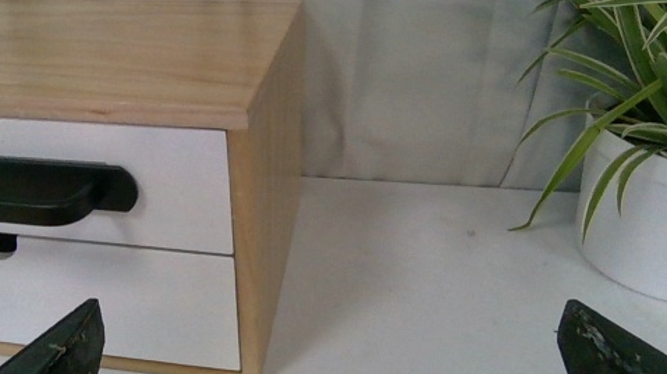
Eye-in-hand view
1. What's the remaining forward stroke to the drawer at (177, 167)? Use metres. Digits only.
0.187
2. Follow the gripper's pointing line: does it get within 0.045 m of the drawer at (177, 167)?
No
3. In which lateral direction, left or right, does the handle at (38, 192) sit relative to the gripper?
left
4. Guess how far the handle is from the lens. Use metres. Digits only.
0.295
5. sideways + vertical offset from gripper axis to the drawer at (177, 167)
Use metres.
left by 0.061 and down by 0.069
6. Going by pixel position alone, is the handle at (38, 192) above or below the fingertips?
Above
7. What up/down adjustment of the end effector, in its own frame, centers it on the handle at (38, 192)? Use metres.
down by 0.080
